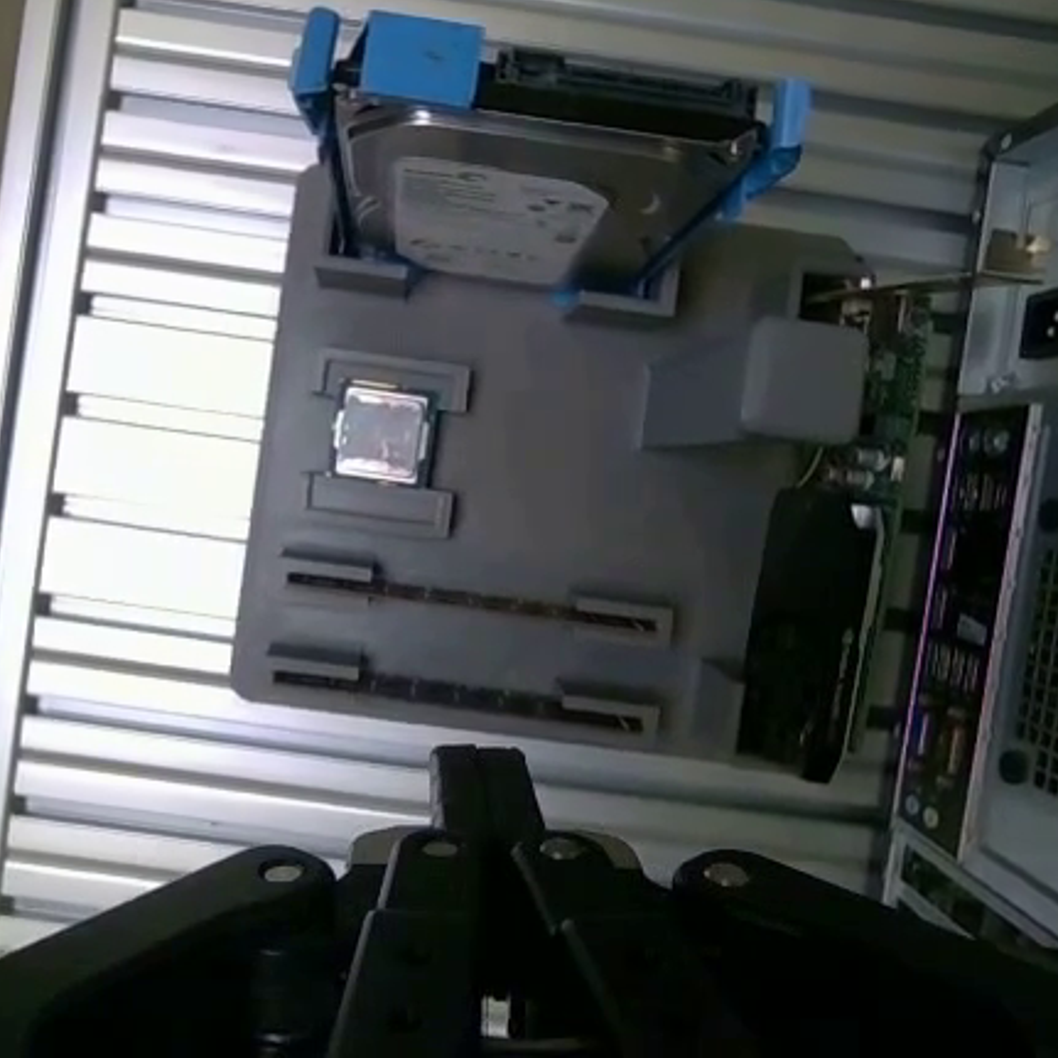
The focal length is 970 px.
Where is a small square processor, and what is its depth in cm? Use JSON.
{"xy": [379, 433], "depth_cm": 35.7}
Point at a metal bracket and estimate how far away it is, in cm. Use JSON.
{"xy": [938, 281], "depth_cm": 26.8}
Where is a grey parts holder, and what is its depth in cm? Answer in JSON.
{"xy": [703, 497], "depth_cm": 36.9}
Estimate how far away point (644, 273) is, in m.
0.326
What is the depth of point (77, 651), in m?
0.378
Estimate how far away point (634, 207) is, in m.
0.264
